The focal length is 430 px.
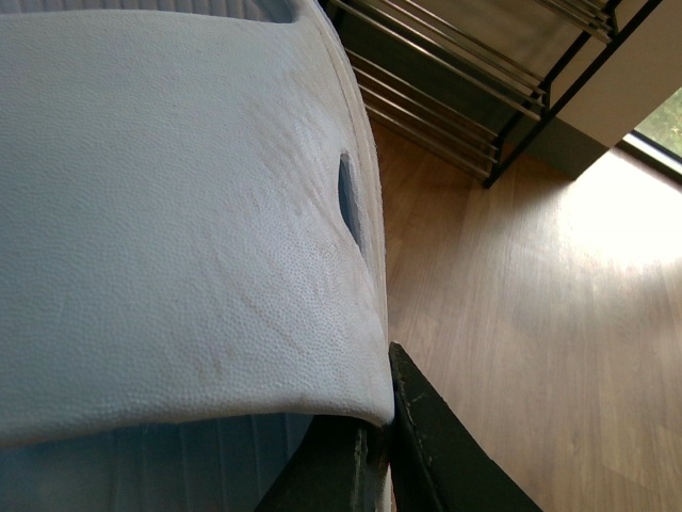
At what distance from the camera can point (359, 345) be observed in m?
0.071

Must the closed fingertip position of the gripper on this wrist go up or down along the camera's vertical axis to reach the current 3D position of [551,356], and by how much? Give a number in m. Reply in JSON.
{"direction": "down", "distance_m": 0.138}

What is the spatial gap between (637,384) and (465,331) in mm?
351

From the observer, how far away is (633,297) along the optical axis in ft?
2.920

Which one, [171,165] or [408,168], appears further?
[408,168]

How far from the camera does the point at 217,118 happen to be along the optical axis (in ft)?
0.229

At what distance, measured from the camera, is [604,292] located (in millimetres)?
861

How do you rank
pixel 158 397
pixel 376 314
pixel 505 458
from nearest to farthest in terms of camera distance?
1. pixel 158 397
2. pixel 376 314
3. pixel 505 458

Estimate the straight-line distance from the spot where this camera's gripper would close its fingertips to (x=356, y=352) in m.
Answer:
0.032

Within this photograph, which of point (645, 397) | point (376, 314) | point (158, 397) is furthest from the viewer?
point (645, 397)

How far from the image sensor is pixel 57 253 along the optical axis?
5.6 centimetres

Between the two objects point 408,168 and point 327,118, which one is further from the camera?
point 408,168

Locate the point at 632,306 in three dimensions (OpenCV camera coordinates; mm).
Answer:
(601, 94, 868)

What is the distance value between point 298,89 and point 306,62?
12 mm

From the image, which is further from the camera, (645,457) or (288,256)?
(645,457)

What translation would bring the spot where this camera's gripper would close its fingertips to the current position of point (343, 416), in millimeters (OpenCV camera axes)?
(-8, 2, -34)

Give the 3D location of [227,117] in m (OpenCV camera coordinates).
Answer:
(-0.019, -0.024, 0.070)

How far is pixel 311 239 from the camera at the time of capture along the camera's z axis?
0.069 meters

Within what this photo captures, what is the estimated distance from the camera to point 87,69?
0.228 feet

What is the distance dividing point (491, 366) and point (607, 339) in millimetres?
292

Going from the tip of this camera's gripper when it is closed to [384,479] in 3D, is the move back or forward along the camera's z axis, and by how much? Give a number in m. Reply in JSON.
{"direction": "back", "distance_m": 0.028}

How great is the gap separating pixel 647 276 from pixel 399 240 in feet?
2.110

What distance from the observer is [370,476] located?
0.068 m

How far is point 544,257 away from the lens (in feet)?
2.796

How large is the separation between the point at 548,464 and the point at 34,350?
0.690 meters

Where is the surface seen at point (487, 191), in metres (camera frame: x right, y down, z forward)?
(0.315, -0.150, 0.913)

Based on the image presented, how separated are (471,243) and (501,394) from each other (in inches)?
11.20
